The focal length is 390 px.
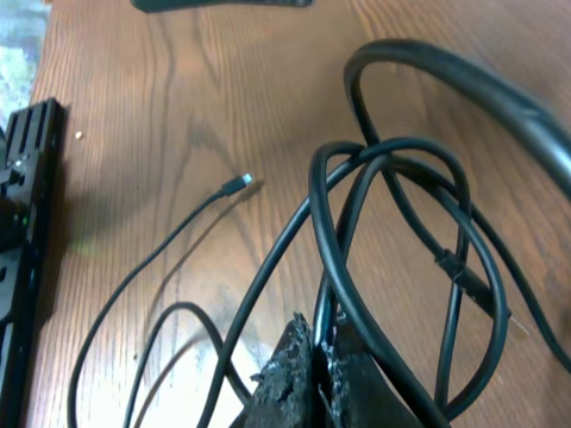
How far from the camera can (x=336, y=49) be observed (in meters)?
0.434

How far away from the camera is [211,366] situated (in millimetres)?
281

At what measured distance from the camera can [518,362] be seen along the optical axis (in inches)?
8.97

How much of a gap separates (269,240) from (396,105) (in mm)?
180

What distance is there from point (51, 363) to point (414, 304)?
0.289m

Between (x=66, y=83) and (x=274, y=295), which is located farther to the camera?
(x=66, y=83)

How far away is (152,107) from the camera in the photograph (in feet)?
1.537

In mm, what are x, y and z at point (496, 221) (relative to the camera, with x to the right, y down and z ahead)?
(158, 6, 278)

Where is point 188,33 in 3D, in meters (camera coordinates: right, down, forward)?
(-0.133, -0.249, 0.539)

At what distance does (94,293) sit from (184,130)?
0.624 ft

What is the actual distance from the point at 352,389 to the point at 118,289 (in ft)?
1.047

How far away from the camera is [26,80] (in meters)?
0.852

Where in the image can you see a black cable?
[409,215]

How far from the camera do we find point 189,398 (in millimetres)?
273

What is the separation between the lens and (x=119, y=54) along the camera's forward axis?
55.8cm

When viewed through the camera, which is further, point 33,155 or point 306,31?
point 306,31

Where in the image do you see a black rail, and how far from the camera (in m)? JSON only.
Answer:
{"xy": [14, 178], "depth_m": 0.412}

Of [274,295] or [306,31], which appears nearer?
[274,295]

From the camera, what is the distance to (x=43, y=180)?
1.385 ft
